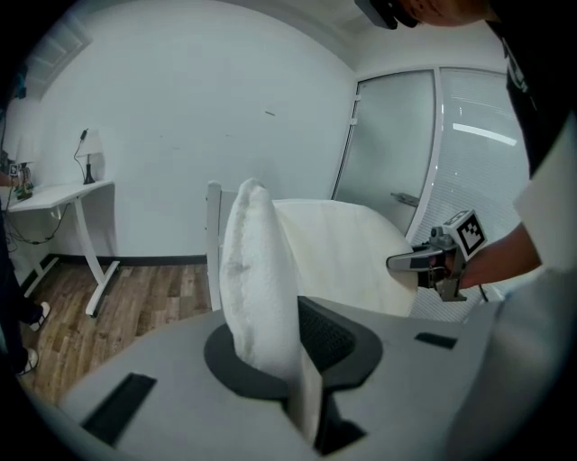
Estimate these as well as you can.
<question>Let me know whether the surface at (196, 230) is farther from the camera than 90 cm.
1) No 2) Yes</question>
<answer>2)</answer>
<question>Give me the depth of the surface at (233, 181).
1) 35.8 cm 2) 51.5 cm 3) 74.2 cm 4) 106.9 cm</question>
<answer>4)</answer>
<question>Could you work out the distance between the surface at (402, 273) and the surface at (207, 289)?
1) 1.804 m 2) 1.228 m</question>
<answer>2)</answer>
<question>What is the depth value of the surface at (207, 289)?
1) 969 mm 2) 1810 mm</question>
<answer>1)</answer>
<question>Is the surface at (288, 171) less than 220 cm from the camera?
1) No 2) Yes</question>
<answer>2)</answer>
